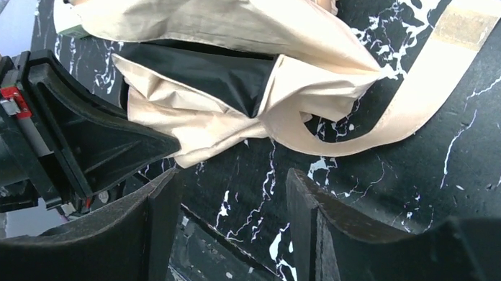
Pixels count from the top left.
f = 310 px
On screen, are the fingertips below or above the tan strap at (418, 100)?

Below.

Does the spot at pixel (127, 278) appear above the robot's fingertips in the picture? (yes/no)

No.

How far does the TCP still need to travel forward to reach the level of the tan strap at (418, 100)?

71 mm.

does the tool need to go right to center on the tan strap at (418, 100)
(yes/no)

Yes.

